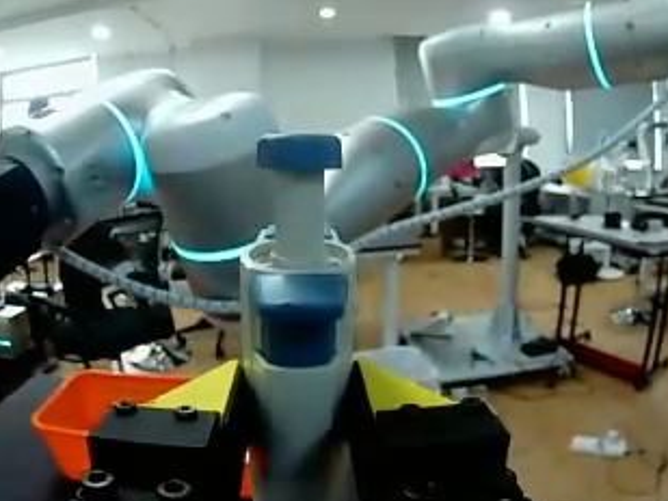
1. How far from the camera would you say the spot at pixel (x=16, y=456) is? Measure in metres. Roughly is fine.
around 0.46 m
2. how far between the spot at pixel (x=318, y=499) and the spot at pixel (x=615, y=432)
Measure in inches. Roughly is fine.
around 76 in
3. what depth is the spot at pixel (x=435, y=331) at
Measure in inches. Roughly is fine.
around 99 in
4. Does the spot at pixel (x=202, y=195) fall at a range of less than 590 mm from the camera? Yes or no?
yes
